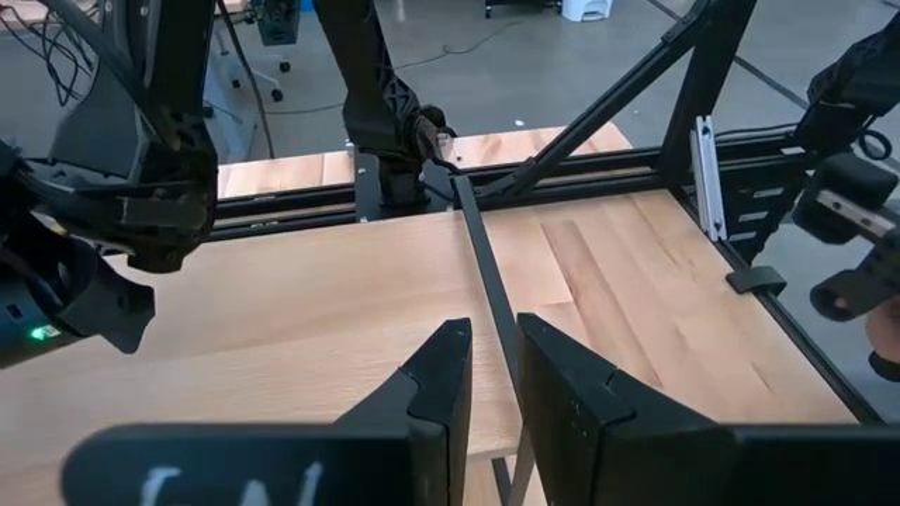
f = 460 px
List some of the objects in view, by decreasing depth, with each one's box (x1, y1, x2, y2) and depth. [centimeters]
- black metal frame: [211, 0, 883, 423]; 63.0 cm
- silver metal bracket: [690, 117, 728, 242]; 55.5 cm
- black strap: [726, 266, 786, 295]; 49.5 cm

